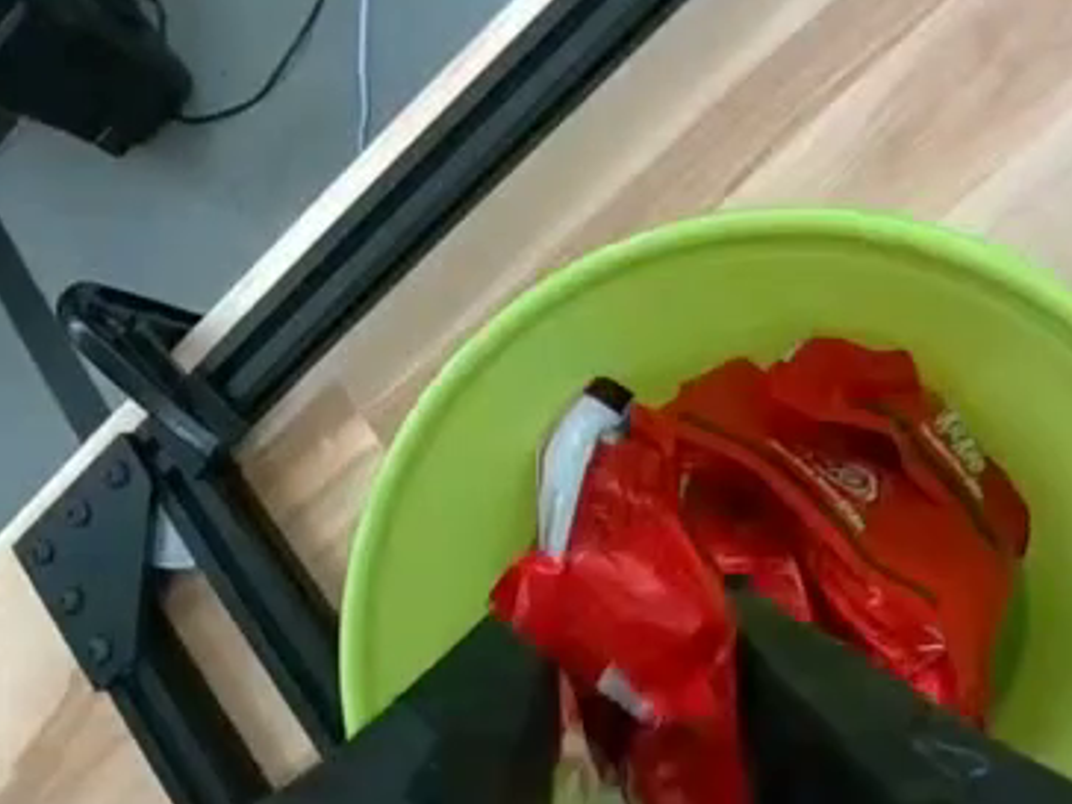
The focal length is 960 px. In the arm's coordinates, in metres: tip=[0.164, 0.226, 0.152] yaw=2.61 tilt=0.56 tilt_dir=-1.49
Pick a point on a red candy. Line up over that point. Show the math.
Red candy: at (631, 646)
Spot straight below the gripper: (632, 619)
Error right in the picture ≈ 0.005 m
Error up in the picture ≈ -0.001 m
Picture right, in the arm's axes = (cos(yaw), sin(yaw)) = (cos(2.61), sin(2.61)) = (-0.862, 0.507)
Picture up, in the arm's axes = (-sin(yaw), cos(yaw)) = (-0.507, -0.862)
Move = error right * picture right + error up * picture up = 0.005 * (-0.862, 0.507) + (-0.001) * (-0.507, -0.862) = (-0.004, 0.003) m
New position = tip + move = (0.164, 0.226) + (-0.004, 0.003) = (0.160, 0.229) m
Distance to move = sqrt((-0.004)^2 + 0.003^2) = 0.005 m
Lined up already (within 0.02 m)? 0.005 < 0.02, so yes
